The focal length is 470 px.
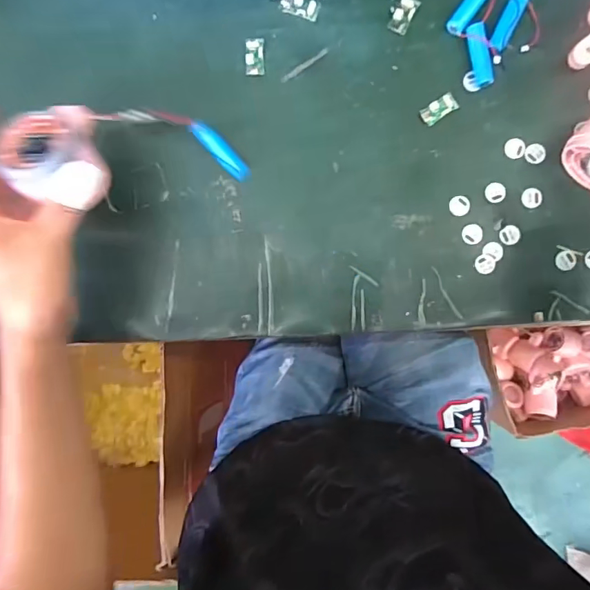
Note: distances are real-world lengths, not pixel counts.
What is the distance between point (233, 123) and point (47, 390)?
0.260m

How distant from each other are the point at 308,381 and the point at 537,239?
27.9 cm

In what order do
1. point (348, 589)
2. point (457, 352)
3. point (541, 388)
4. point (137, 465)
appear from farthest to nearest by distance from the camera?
point (137, 465)
point (541, 388)
point (457, 352)
point (348, 589)

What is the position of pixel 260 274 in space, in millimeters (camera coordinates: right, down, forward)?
(-30, -18, 413)

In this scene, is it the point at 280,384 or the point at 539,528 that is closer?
the point at 280,384

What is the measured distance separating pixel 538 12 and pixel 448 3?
0.076 m

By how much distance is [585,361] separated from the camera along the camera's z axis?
0.909 meters

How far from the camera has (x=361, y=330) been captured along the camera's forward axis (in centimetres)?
41.2

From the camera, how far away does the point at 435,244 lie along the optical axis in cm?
40.7

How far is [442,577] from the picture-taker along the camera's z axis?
297 millimetres

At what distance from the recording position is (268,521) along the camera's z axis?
0.388 m

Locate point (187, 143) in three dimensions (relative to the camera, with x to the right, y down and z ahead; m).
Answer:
(-0.092, -0.129, 0.406)

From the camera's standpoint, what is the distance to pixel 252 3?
0.405 m

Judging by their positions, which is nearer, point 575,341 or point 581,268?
point 581,268

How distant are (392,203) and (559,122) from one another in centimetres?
15.5

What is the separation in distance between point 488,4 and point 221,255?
30.5 cm

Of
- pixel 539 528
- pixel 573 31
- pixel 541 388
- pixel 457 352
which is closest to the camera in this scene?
pixel 573 31

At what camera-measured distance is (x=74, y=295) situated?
1.169 feet

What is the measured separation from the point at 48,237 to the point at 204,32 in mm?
219

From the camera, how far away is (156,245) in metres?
0.419

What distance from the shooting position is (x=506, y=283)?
1.329ft

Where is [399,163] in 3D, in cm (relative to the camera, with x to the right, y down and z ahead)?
(9.0, -11.3, 40.8)

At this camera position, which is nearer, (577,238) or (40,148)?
(40,148)
